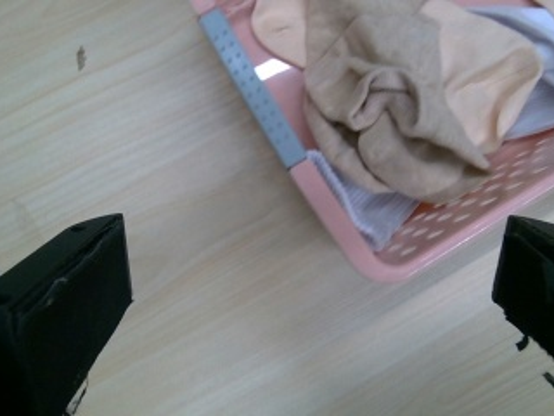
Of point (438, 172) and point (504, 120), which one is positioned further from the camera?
point (504, 120)

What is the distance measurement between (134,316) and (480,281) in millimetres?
229

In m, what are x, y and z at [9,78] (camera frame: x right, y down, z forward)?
(-0.180, -0.087, 0.251)

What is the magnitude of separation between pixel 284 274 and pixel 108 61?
0.186 meters

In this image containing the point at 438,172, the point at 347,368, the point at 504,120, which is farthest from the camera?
the point at 347,368

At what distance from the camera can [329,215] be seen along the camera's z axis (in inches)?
6.40

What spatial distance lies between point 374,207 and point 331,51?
0.101m

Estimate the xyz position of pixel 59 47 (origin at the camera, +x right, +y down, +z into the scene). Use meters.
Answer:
(-0.147, -0.108, 0.252)

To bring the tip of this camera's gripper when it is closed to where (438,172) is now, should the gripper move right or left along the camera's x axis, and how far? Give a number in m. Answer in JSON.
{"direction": "right", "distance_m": 0.076}

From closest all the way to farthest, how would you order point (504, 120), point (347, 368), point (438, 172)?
1. point (438, 172)
2. point (504, 120)
3. point (347, 368)

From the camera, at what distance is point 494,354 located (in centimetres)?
24.7

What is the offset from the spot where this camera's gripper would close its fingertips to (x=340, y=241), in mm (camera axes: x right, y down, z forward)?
(18, 7, 48)

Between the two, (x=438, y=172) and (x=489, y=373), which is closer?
(x=438, y=172)

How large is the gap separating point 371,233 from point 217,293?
0.108 meters

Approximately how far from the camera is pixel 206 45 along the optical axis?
0.254 meters

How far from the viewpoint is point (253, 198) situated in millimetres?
248

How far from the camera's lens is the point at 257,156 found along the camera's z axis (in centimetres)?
25.0

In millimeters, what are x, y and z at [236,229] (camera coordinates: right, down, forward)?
(-27, 14, 247)

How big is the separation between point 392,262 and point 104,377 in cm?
19.7

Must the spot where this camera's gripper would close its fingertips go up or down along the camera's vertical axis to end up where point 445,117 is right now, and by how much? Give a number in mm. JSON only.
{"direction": "up", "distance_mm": 53}

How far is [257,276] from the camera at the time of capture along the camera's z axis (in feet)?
0.806

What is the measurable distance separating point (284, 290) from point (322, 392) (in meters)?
0.070

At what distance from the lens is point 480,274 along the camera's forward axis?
249 mm

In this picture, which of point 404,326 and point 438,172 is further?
point 404,326

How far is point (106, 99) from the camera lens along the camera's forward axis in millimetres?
251

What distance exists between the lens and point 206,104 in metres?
0.252

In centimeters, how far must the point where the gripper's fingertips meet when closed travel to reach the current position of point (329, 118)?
11.8
